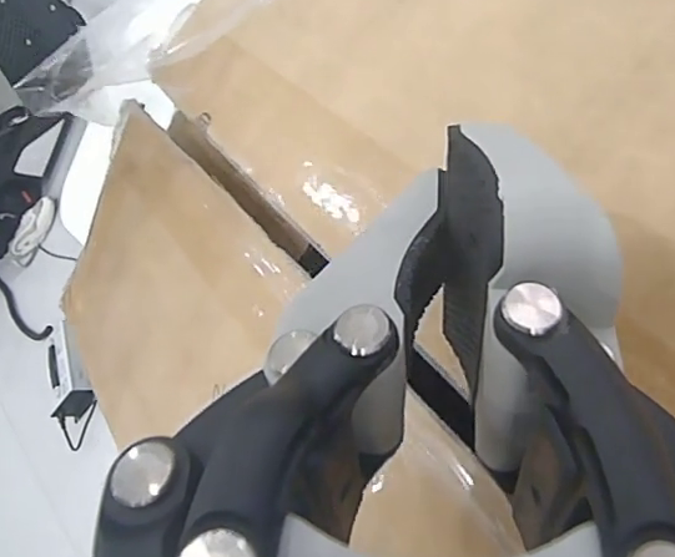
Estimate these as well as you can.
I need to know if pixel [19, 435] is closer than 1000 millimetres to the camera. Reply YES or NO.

NO.

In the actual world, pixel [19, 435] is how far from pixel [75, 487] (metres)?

I'd say 0.401 metres.

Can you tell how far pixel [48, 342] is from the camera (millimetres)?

2102 millimetres or so.

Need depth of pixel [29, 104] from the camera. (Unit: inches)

That's 11.2 inches.

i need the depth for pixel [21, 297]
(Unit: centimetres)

Estimated at 229.8 centimetres.

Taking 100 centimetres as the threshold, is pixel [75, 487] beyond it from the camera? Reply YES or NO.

YES.

